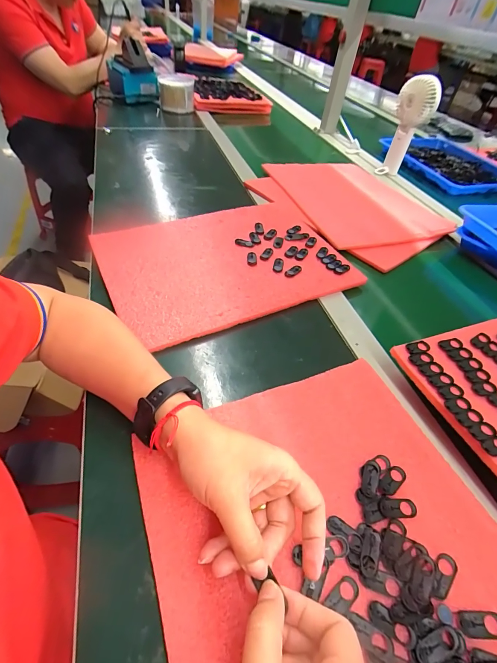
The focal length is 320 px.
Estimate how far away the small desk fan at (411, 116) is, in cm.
75.6
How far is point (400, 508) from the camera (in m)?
0.265
